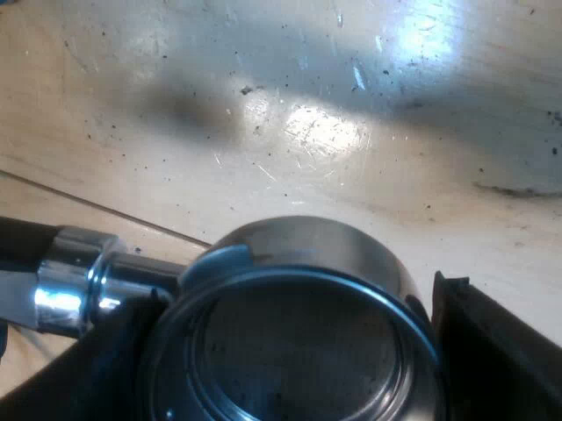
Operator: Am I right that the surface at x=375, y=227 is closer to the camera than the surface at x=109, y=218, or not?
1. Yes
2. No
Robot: 1.
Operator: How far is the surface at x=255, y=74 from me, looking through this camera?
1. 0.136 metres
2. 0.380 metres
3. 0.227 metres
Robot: 3.
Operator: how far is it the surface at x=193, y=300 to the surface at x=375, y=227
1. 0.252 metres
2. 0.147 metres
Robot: 2.
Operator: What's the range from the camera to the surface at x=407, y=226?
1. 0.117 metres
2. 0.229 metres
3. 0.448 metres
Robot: 2.
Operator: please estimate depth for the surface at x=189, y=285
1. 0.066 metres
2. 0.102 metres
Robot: 2.
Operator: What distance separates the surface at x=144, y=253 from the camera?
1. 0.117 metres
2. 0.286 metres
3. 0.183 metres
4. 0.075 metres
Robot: 2.
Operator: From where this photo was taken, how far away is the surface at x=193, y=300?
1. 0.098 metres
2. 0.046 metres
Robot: 1.
